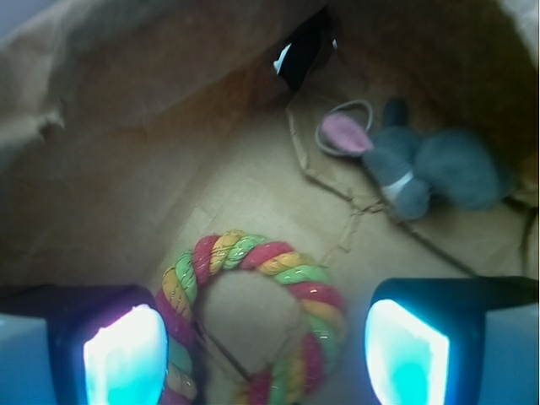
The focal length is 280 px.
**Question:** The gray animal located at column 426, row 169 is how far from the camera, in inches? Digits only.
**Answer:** 4.4

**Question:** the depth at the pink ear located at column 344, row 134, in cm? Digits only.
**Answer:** 13.1

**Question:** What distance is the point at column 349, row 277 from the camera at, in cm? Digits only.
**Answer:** 14.0

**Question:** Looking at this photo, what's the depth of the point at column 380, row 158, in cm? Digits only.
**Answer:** 12.7

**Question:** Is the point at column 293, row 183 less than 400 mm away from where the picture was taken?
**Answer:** yep

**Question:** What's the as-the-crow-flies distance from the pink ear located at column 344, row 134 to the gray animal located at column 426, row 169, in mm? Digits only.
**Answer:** 39

